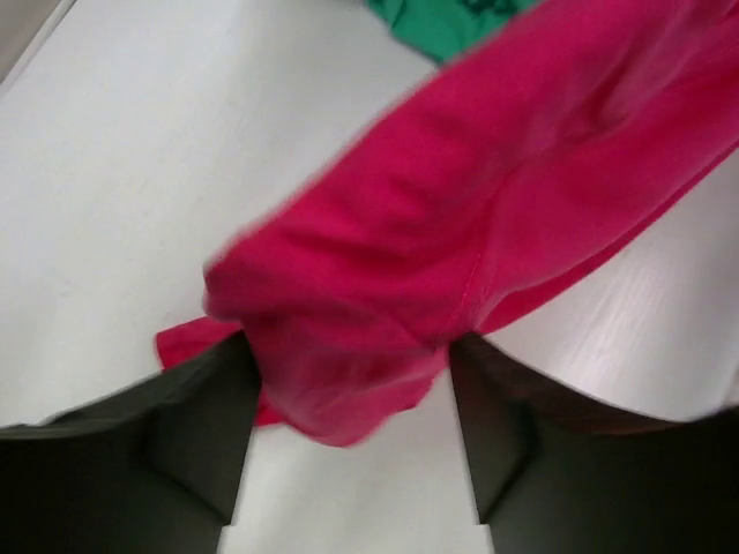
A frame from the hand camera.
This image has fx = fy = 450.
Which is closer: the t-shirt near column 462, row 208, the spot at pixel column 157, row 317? t-shirt near column 462, row 208
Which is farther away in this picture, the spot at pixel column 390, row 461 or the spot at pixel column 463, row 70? spot at pixel column 390, row 461
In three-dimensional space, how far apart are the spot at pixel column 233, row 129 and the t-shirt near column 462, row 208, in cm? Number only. 35.1
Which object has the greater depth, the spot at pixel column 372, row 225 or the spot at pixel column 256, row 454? spot at pixel column 256, row 454
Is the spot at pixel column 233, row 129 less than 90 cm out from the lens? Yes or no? Yes
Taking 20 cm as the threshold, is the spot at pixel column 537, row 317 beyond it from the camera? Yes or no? Yes
